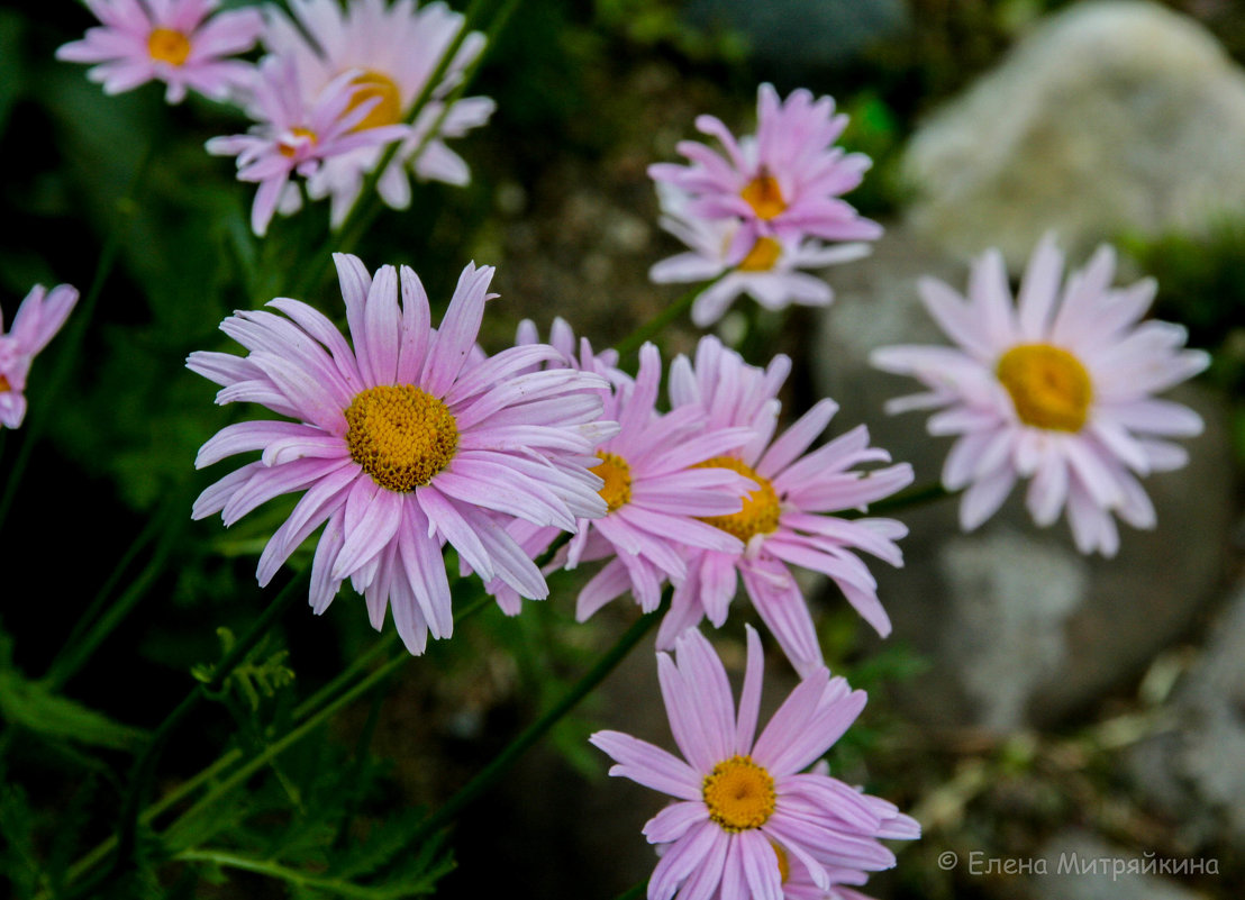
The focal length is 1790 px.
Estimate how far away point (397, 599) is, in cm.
25.5
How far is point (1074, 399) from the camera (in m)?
0.416
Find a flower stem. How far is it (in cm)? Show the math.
Position in the image: (537, 728)
Opposite edges: (412, 843), (666, 603)
Size in pixels = sqrt((666 - 412)**2 + (843 - 603)**2) = 349 px
Real size ~ 5.4 cm
Depth = focal length * real size / size in pixels = 1790 * 5.4 / 349 = 27.7 cm
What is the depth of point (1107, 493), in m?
0.399
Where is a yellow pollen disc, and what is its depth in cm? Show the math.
Position in the image: (400, 436)
Opposite edges: (346, 407), (448, 462)
Size in pixels = sqrt((448 - 346)**2 + (462 - 407)**2) = 116 px
Real size ~ 1.7 cm
Depth = focal length * real size / size in pixels = 1790 * 1.7 / 116 = 26.2 cm
